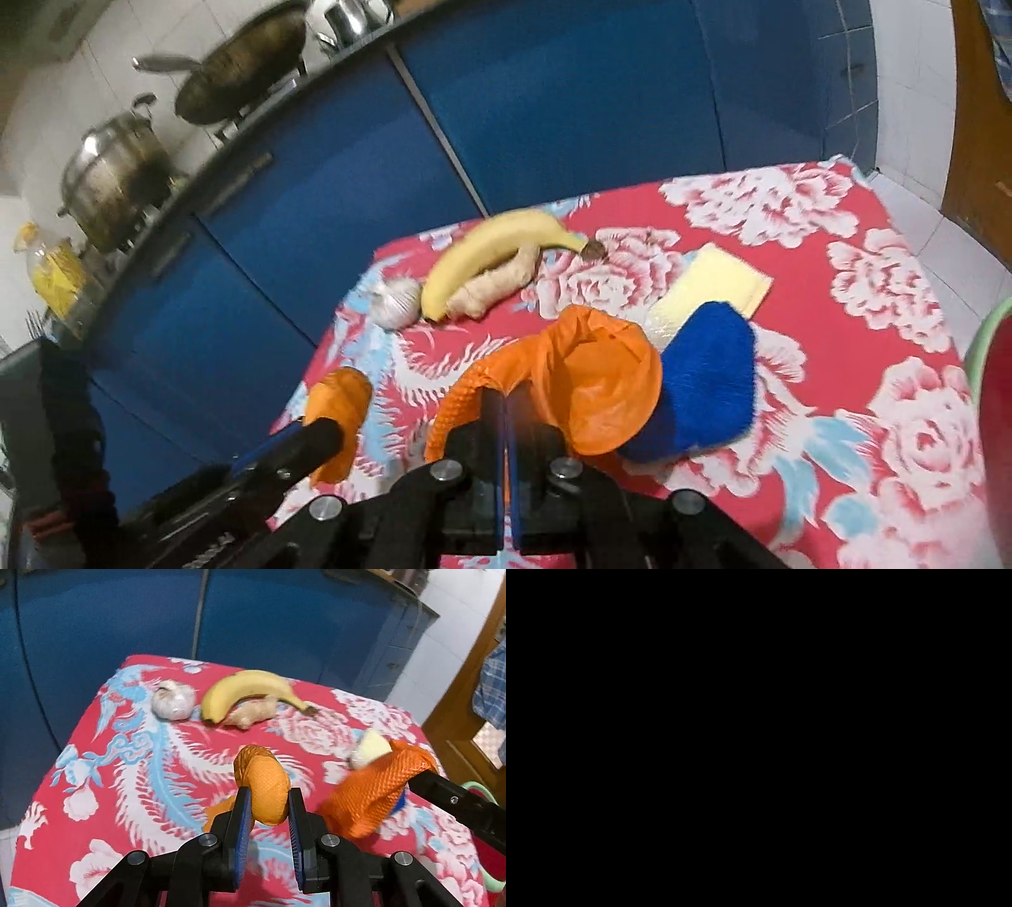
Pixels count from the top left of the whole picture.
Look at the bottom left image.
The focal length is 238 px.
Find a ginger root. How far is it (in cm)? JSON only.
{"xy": [254, 712], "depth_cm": 29.2}
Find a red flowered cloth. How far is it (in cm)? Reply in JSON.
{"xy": [130, 777], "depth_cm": 20.2}
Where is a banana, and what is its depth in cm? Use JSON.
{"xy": [246, 692], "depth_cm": 31.8}
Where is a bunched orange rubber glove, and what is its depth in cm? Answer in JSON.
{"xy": [267, 785], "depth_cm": 11.8}
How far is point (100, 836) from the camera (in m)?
0.151
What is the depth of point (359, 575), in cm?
56.2
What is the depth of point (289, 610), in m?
0.549
